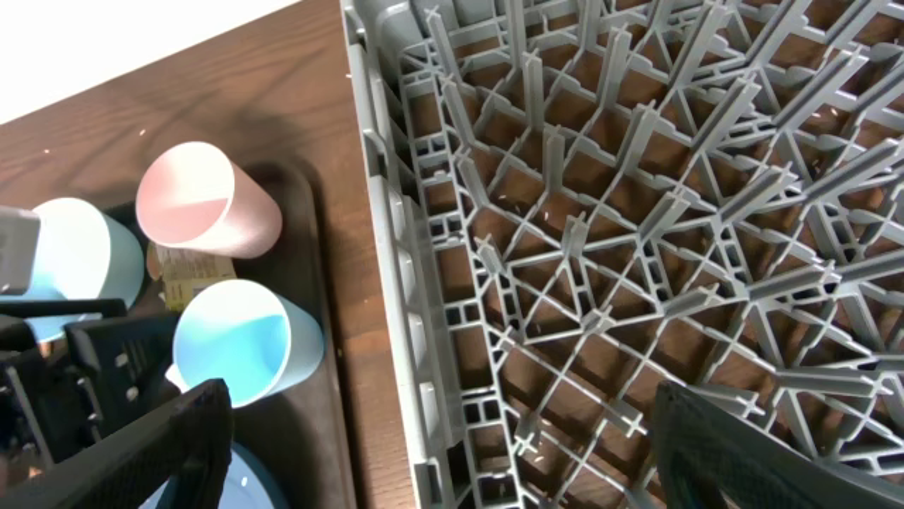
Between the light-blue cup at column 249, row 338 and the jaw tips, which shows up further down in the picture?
the jaw tips

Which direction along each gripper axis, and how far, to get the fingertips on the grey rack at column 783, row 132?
8.7 in right, then 0.7 in up, then 9.4 in forward

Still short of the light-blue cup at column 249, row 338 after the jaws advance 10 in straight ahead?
no

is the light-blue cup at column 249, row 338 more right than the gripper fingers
no

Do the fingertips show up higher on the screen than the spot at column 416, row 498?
yes

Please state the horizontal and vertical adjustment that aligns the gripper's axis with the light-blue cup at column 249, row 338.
5.8 in left, then 4.9 in down

